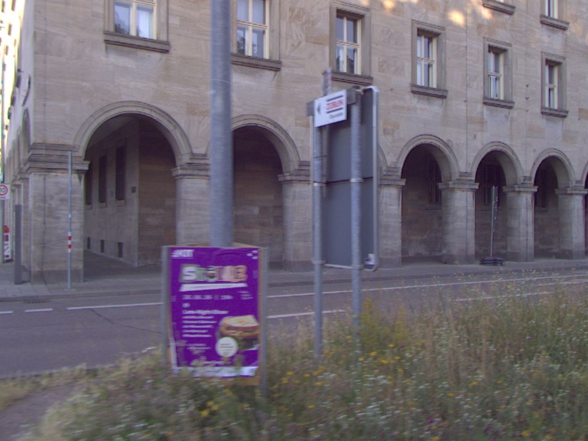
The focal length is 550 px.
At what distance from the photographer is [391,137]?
771 inches

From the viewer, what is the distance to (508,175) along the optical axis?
76.6 ft

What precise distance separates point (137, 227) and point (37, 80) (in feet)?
19.8

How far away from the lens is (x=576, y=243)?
82.6 feet

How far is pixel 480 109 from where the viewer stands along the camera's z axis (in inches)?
862

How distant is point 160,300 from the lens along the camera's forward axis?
11.0 m

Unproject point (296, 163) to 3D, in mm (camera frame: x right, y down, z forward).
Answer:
(69, -1764, 17693)

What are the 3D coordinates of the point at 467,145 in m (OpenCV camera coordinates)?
(6.92, -2.85, 21.61)

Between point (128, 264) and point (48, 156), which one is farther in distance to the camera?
point (128, 264)

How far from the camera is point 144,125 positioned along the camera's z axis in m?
18.7

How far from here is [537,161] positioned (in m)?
29.0

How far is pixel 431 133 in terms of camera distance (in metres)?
20.5

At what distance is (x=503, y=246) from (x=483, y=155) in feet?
17.5

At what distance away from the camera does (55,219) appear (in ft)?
46.6

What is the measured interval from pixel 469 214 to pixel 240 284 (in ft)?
63.7

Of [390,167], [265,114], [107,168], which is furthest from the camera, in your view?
[107,168]

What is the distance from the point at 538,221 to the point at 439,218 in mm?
10489

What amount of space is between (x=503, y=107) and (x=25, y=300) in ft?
62.8

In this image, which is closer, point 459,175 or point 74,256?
point 74,256

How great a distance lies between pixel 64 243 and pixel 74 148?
2.62 m

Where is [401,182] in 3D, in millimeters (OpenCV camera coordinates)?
(4825, -1653, 24391)

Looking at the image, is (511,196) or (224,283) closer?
(224,283)

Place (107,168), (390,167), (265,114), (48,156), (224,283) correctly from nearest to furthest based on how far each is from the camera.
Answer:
(224,283)
(48,156)
(265,114)
(390,167)
(107,168)
